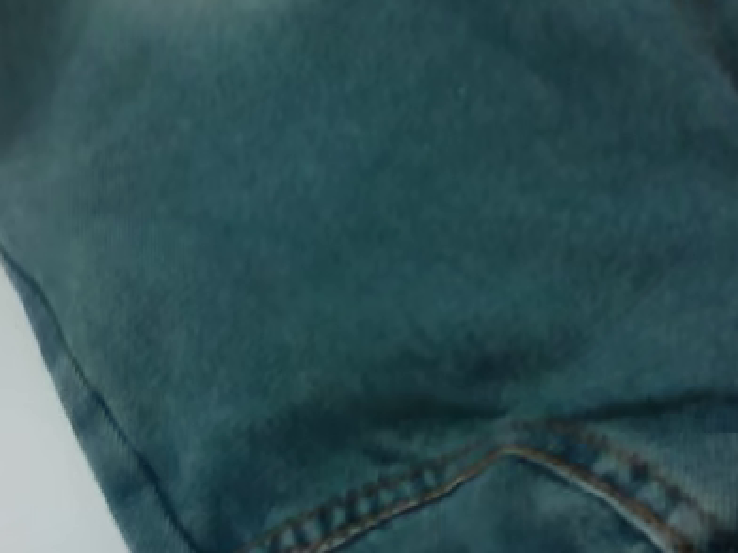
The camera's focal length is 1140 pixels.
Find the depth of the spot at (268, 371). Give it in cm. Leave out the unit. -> 25.4
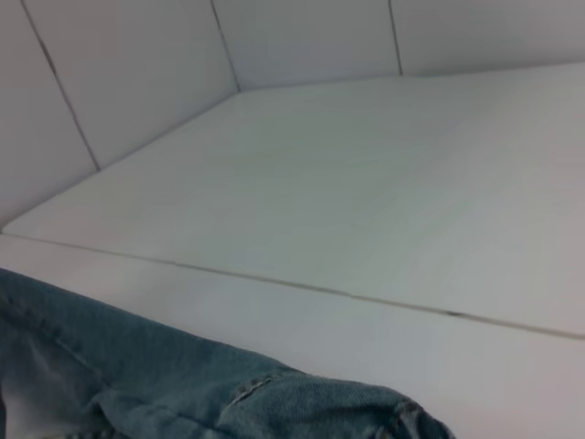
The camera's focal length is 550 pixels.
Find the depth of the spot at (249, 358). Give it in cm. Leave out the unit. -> 37.7
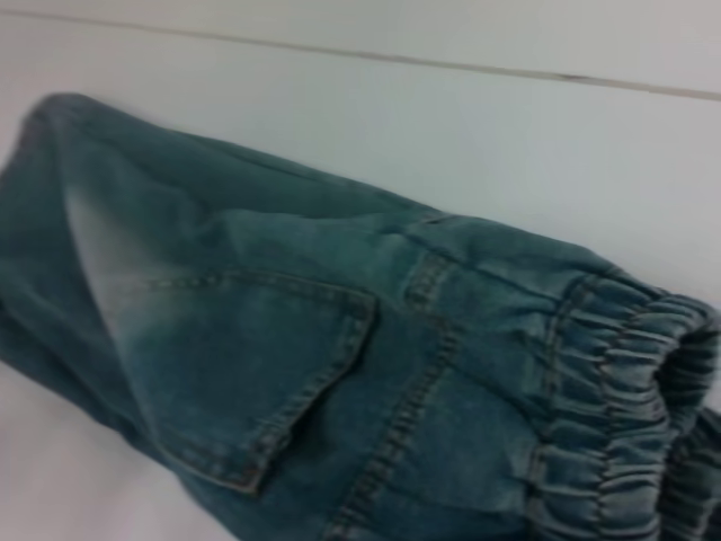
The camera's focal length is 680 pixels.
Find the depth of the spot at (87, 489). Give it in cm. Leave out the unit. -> 36.0
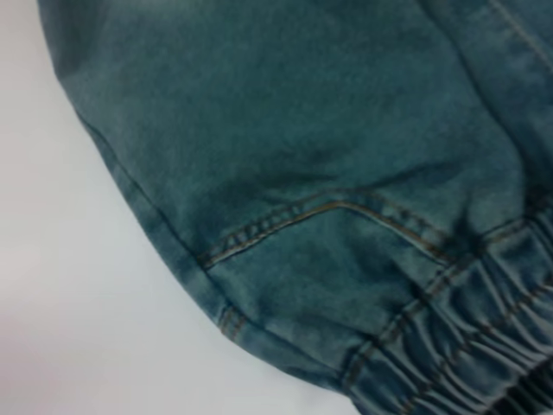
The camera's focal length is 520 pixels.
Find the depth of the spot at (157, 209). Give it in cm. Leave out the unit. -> 25.4
